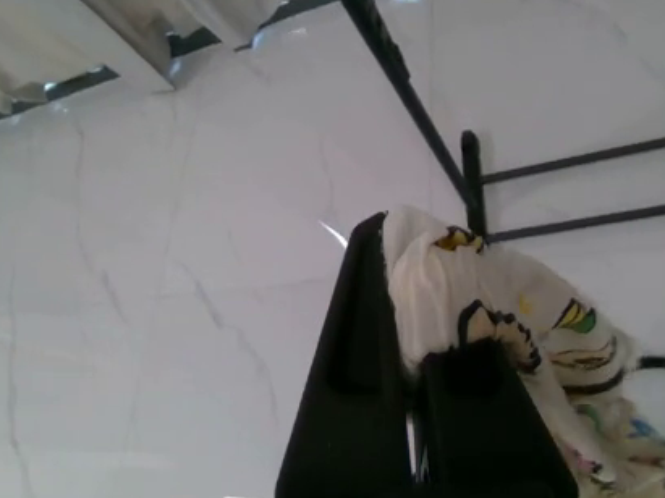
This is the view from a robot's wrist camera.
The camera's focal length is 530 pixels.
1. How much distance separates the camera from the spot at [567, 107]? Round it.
113 centimetres
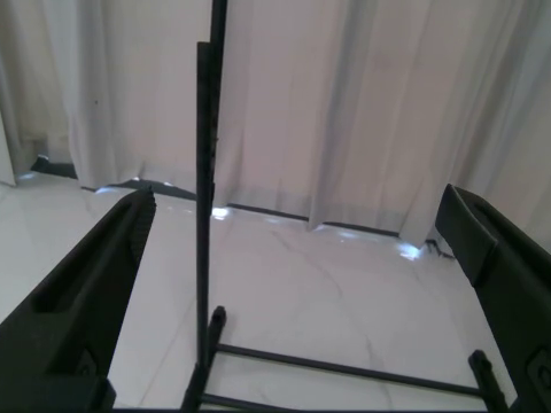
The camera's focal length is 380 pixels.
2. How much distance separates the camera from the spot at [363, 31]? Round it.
121 centimetres
